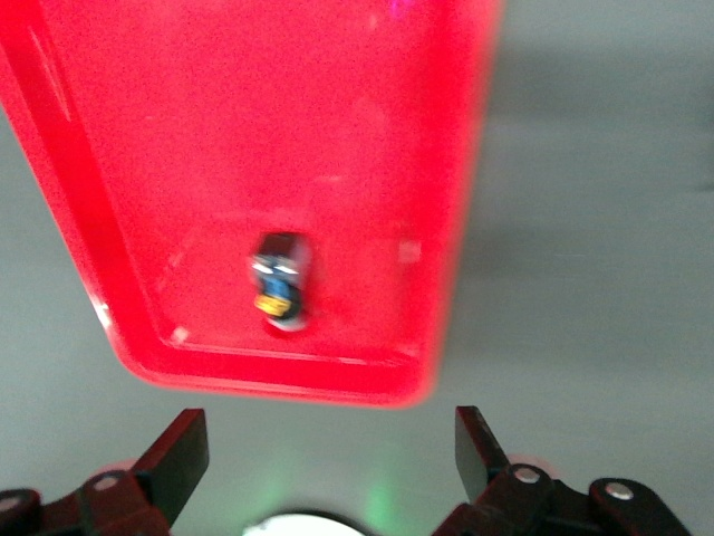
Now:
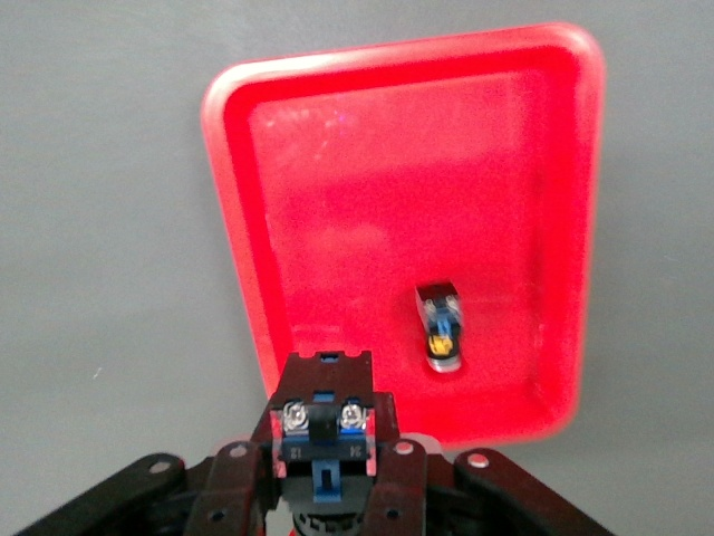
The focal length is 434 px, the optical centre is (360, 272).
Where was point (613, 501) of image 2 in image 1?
hidden
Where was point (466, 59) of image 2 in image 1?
out of view
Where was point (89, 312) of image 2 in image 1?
out of view
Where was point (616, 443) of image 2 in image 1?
hidden
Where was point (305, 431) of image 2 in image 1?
moved
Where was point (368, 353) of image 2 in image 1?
moved
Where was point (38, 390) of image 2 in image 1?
out of view
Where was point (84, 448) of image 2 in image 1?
out of view
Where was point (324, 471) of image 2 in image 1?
moved
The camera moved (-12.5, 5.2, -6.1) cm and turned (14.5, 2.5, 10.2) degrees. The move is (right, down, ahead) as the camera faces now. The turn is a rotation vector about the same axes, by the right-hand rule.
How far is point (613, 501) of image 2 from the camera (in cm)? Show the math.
In image 1: hidden, so can't triangulate
Depth ≈ 46.1 cm
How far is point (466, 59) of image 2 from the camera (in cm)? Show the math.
In image 1: out of view, so can't triangulate
Depth ≈ 28.8 cm
